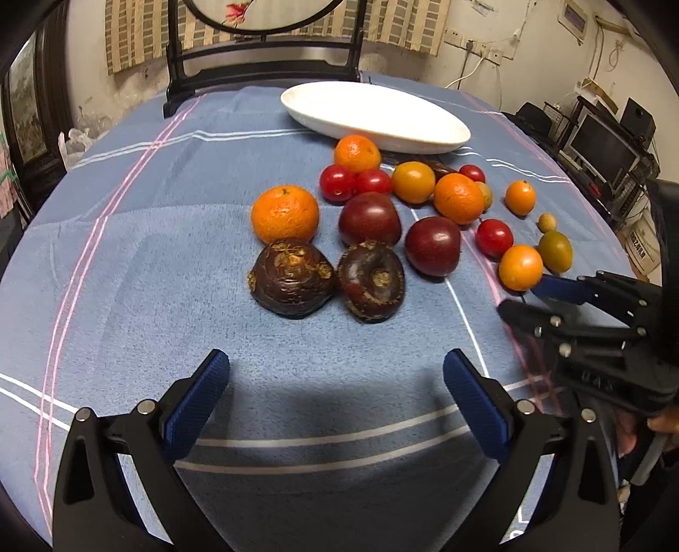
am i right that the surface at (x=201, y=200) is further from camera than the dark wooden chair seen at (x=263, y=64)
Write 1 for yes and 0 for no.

0

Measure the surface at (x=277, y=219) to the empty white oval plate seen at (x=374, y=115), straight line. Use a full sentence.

Measured in 3D, the distance from the surface at (x=277, y=219) to the empty white oval plate seen at (x=374, y=115) is 288 mm.

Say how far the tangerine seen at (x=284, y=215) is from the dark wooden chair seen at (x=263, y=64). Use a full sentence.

The segment joining the tangerine seen at (x=284, y=215) and the dark wooden chair seen at (x=263, y=64) has a length of 421 mm.

